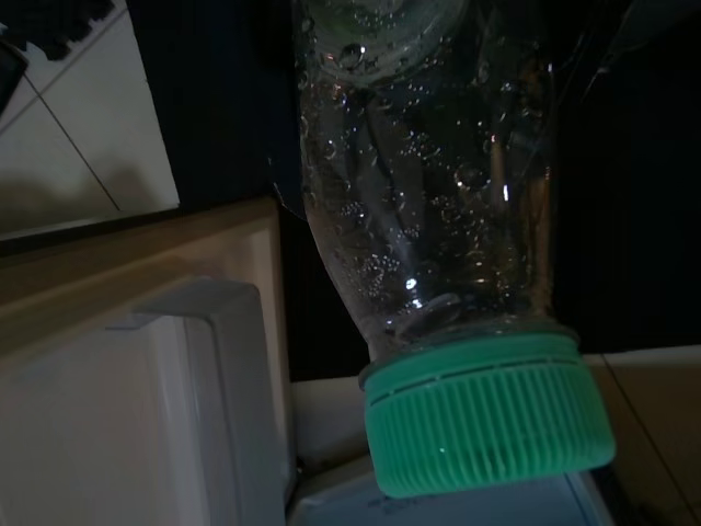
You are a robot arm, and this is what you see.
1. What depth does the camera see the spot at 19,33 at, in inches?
27.8 inches
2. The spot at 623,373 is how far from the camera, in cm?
69.0 centimeters
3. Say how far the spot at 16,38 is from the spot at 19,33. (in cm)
2.2 centimeters
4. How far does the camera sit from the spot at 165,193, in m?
0.777 meters
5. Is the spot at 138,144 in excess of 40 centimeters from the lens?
yep
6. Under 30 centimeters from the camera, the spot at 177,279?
nope
